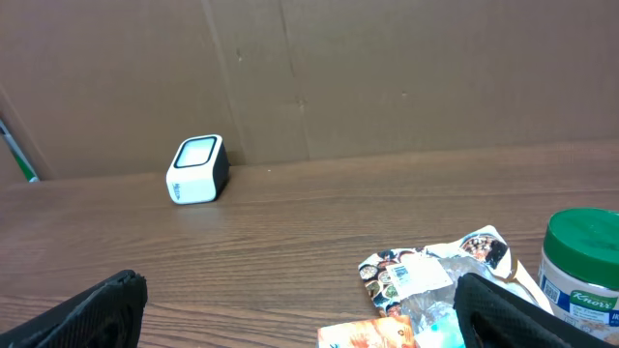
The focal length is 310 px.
From the tips of the fingers, how far is it to the green-lidded jar?
A: 16.3 inches
B: 5.1 inches
C: 2.8 inches
D: 9.1 inches
Answer: D
